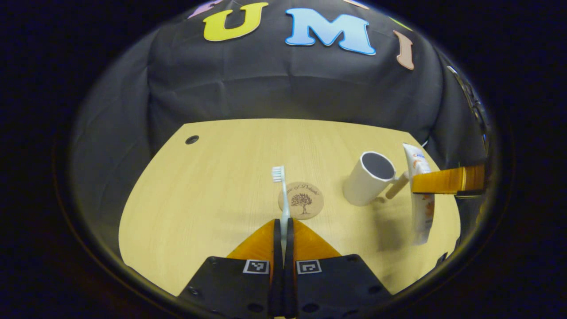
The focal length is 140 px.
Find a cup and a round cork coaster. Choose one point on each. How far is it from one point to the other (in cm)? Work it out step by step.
Cup: pixel (370, 163), depth: about 27.1 cm
Round cork coaster: pixel (304, 194), depth: about 29.4 cm
Offset across the image: about 16.6 cm
Depth offset = 29.4 - 27.1 = 2.3 cm
Distance = sqrt(offset across the image^2 + depth offset^2) = sqrt(16.6^2 + 2.3^2) = 16.8 cm
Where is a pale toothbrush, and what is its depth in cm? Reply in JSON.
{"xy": [278, 172], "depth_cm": 17.8}
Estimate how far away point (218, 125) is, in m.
0.537
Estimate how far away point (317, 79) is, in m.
0.511
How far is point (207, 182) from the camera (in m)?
0.310
